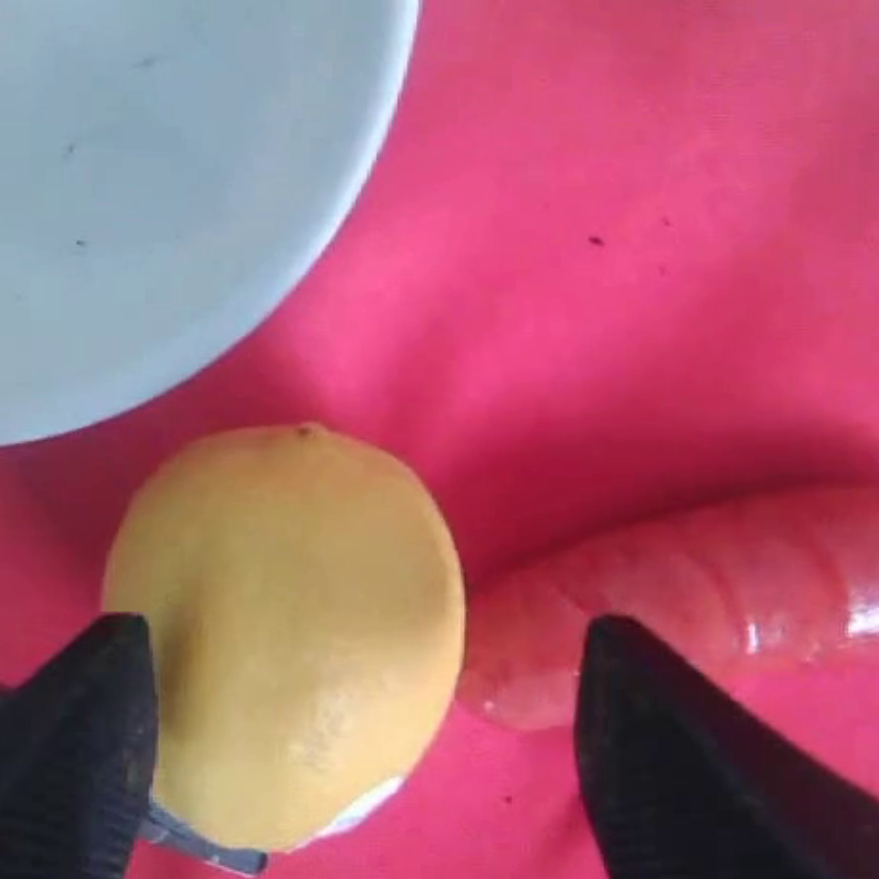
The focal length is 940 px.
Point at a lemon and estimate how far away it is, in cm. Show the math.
Pixel: (281, 633)
Endpoints: (238, 430), (345, 815)
Apparent span = √((345 - 238)² + (815 - 430)²) = 400 px
Physical span ≈ 5.7 cm
Distance from the camera = focal length · physical span / apparent span = 940 · 5.7 / 400 = 13.4 cm
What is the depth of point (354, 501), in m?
0.133
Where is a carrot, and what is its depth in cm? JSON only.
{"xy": [730, 595], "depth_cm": 14.8}
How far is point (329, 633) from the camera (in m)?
0.125
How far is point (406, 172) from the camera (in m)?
0.169
